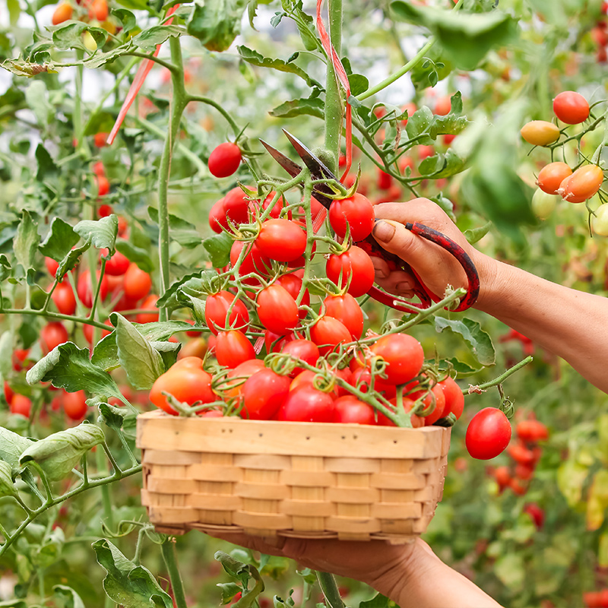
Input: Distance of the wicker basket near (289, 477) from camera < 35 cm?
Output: No.
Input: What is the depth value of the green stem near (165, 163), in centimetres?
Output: Approx. 93.4 cm.
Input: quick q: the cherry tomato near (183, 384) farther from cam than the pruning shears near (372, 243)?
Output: No.
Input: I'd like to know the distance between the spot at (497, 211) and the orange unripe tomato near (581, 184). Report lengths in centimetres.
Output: Approx. 35.7 cm.
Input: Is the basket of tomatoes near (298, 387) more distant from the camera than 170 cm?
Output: No.
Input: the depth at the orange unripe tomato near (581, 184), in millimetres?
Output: Approx. 859 mm.
